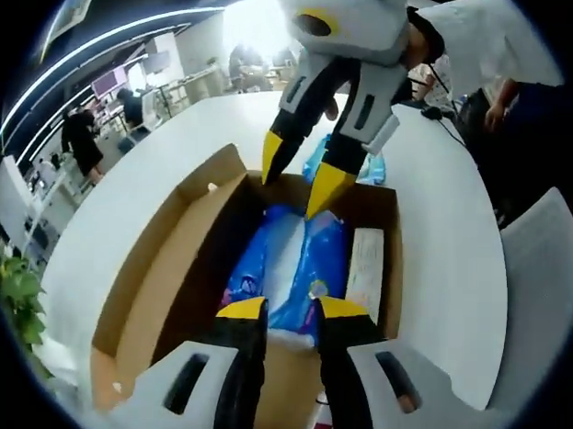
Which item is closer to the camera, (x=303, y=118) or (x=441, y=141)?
(x=303, y=118)

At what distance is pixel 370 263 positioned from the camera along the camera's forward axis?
14.4 cm

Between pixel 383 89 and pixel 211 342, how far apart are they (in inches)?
6.39

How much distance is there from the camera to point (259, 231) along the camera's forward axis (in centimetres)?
19.7

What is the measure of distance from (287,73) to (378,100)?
4.16 meters

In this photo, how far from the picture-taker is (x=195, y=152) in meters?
0.44

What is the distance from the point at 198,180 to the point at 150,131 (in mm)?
2454

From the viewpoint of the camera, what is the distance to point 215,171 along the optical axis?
0.23 metres

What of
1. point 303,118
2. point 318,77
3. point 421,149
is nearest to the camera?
point 318,77

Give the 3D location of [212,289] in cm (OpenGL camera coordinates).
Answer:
(-6.8, -6.8, -15.8)

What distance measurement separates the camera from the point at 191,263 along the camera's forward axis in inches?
5.41

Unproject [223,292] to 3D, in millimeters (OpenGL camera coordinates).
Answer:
(-62, -76, -171)

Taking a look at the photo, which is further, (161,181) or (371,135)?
(161,181)

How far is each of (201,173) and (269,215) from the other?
0.377ft

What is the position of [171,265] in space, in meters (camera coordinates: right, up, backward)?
(-0.117, -0.051, -0.168)

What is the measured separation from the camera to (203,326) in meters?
0.15

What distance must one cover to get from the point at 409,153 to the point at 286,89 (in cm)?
32.1

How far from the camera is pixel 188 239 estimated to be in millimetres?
180

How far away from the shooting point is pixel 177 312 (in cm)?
12.0

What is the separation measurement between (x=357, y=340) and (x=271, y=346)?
0.13m

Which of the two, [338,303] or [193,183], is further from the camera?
[193,183]

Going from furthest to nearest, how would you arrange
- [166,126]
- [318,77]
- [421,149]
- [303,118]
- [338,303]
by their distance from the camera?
[166,126]
[421,149]
[303,118]
[318,77]
[338,303]

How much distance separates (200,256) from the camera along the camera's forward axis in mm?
146
